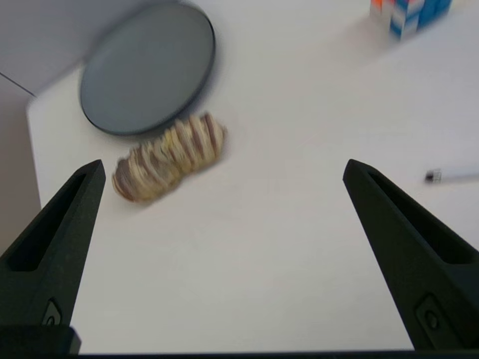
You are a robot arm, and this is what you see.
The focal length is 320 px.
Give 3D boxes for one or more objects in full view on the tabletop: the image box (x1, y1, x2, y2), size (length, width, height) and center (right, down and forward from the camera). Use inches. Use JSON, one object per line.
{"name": "striped bread roll", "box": [112, 113, 226, 202], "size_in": [5.7, 2.1, 1.8], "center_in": [-3.2, -0.9, 15.2]}
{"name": "gray plate", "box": [80, 3, 215, 135], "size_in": [8.3, 8.0, 1.0], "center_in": [-5.3, -6.3, 18.2]}

